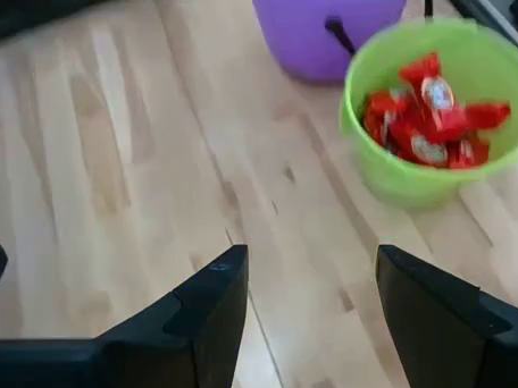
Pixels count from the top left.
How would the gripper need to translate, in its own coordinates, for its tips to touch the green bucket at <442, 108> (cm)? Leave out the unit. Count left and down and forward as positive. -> -12.0, -2.1, 22.3
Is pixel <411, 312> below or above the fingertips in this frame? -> below
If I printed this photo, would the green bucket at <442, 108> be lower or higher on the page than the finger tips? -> higher
